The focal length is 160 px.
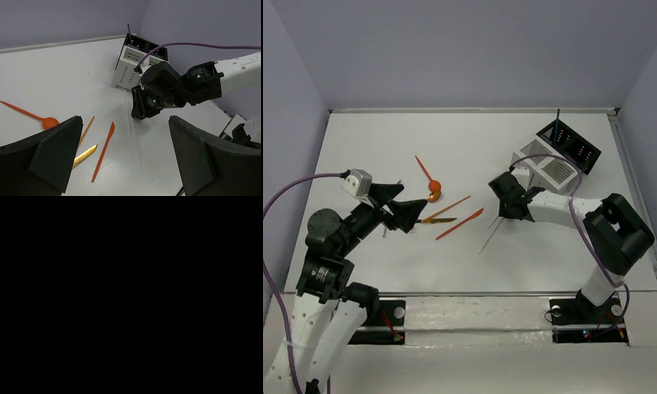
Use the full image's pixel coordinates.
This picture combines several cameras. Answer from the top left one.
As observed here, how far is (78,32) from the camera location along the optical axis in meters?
0.75

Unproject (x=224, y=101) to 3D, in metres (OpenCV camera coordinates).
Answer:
(0.466, 0.006, 0.799)

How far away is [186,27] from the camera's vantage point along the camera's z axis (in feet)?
2.62

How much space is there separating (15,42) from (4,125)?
37.0 centimetres

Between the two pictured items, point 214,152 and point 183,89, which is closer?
point 214,152

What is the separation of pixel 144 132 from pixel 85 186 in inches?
9.46

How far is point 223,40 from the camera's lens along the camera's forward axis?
2.315 ft

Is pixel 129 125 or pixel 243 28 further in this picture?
pixel 243 28

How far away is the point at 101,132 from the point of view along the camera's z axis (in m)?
0.48

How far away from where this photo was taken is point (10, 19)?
21.28 inches

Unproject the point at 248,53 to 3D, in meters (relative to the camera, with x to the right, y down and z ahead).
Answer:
(0.487, -0.194, 0.657)

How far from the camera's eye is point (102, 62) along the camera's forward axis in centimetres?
70.2

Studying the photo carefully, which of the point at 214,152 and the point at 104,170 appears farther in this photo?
the point at 104,170

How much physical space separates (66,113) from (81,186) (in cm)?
21.3

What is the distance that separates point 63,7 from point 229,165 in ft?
2.46

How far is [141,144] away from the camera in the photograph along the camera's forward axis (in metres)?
0.49

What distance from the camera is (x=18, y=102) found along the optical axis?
451 mm
